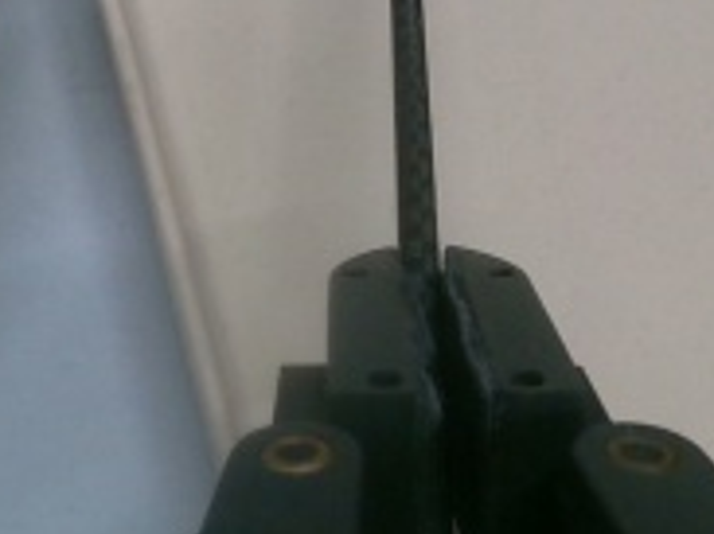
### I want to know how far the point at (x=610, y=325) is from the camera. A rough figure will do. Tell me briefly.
The camera is 0.16 meters from the point at (x=610, y=325).

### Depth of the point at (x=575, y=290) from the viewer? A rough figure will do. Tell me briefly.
The camera is 0.16 meters from the point at (x=575, y=290).

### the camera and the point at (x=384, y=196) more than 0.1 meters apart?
Yes.

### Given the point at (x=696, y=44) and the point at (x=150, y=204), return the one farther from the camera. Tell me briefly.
That would be the point at (x=696, y=44).

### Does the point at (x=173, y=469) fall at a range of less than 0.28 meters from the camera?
Yes.

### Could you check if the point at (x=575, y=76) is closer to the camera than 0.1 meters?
No.

